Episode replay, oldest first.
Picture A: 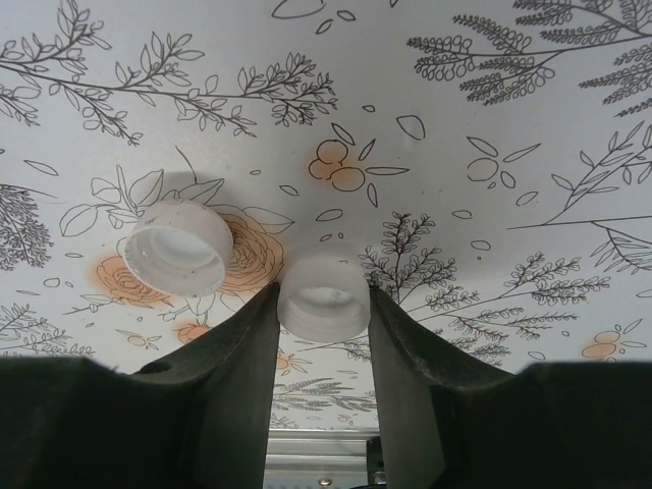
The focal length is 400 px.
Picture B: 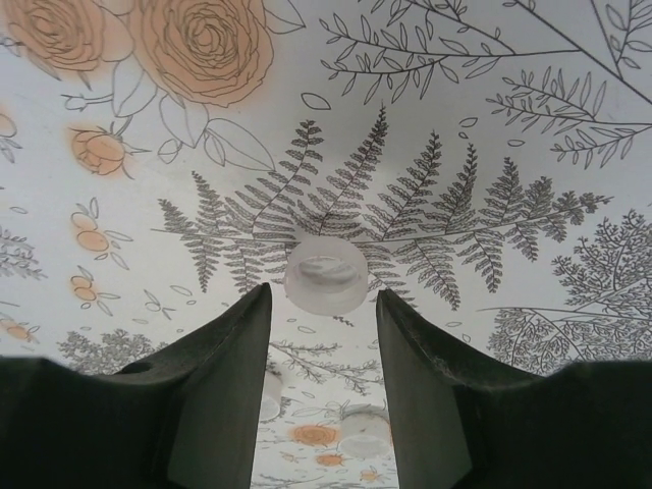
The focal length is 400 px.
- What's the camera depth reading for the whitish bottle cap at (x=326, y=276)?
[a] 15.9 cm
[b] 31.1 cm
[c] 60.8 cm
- [a] 15.9 cm
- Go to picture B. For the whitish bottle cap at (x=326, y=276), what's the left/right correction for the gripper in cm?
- Right by 0.1 cm.
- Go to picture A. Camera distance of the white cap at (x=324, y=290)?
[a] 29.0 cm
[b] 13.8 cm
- [b] 13.8 cm
